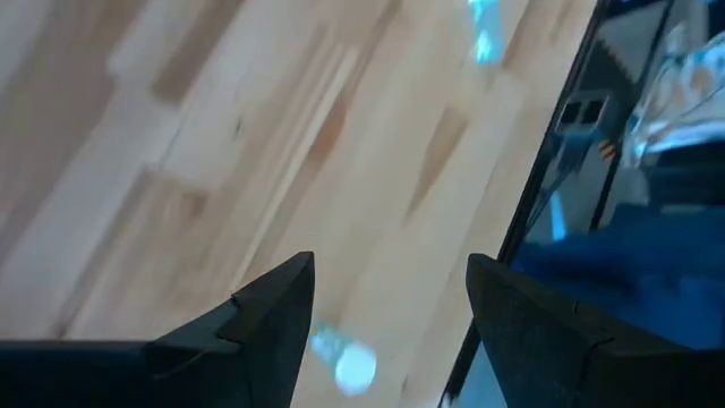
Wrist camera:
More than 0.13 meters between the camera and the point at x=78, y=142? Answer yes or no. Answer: Yes
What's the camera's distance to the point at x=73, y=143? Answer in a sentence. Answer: The camera sees the point at x=73, y=143 at a depth of 21.3 centimeters.
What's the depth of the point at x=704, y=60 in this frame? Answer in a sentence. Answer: The point at x=704, y=60 appears at a camera distance of 207.2 centimeters.
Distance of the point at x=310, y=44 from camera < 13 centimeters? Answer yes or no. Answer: No
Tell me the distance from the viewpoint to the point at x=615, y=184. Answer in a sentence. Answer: The depth of the point at x=615, y=184 is 192.8 centimeters.
